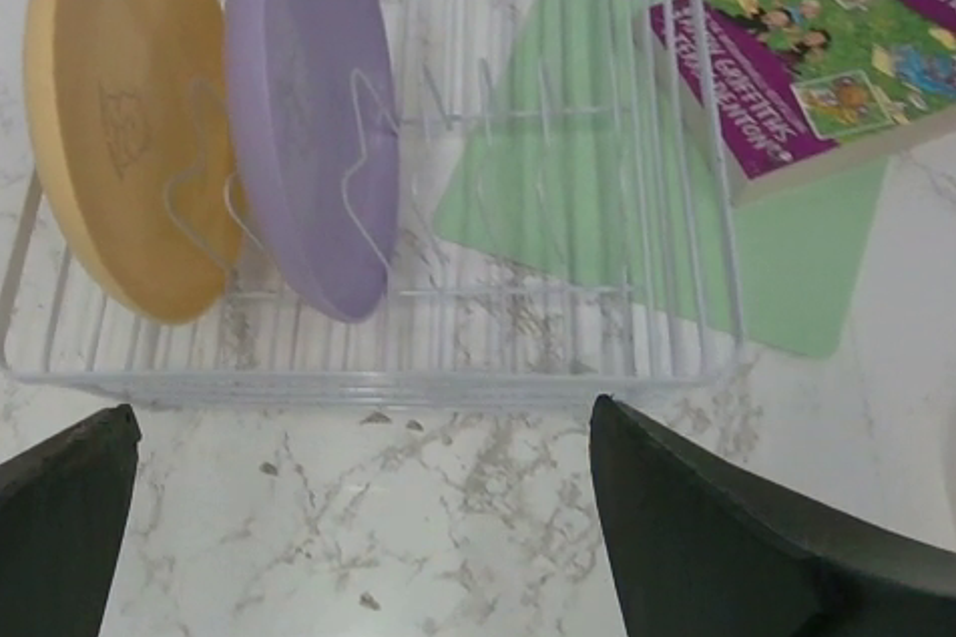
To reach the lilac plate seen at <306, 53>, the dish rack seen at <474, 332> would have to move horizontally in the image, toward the left.
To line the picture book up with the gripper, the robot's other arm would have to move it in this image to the left.
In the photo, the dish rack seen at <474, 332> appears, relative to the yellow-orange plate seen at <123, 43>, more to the right.
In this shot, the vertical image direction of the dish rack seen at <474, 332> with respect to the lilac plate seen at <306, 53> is down.
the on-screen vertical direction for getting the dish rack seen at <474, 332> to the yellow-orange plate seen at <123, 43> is up
